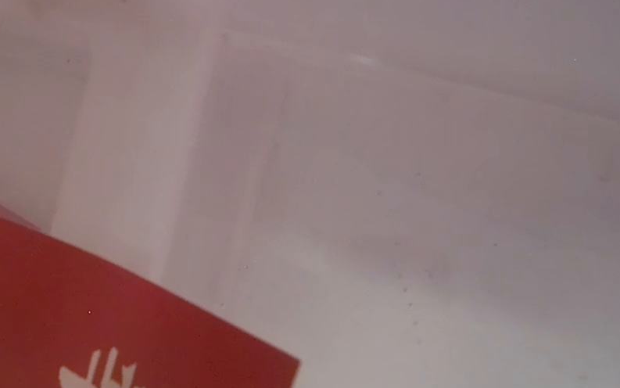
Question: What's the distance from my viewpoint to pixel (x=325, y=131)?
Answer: Pixel (x=325, y=131) sits about 178 mm away.

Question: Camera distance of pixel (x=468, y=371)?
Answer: That's 166 mm.

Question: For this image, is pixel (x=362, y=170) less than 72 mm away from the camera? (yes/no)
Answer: no

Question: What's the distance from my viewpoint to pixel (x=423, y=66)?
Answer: It's about 176 mm away.

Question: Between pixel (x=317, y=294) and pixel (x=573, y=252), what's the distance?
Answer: I get 65 mm.

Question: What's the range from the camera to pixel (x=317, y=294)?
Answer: It's about 173 mm away.

